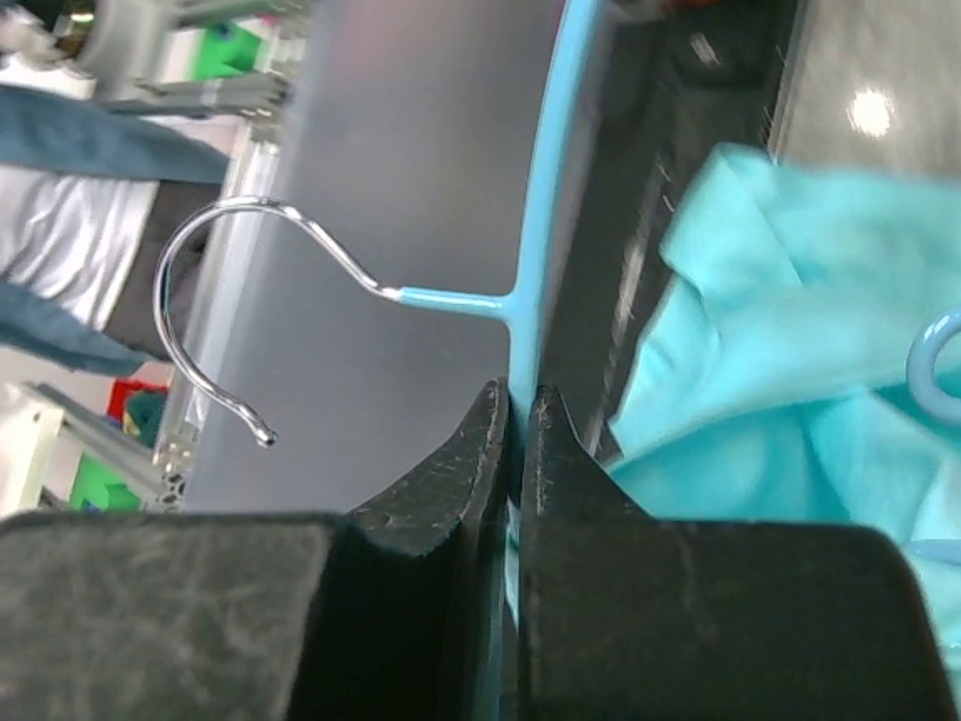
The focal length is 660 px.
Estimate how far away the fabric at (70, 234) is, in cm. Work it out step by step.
Physical size ~ 18.4 cm
Opposite edges: (62, 305), (78, 178)
Apparent size = sqrt((78 - 62)**2 + (305 - 178)**2) = 128 px
Distance from the camera = focal length * physical size / apparent size = 660 * 18.4 / 128 = 94.9 cm
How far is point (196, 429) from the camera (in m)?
0.664
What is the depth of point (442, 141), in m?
0.538
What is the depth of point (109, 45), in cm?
80.7
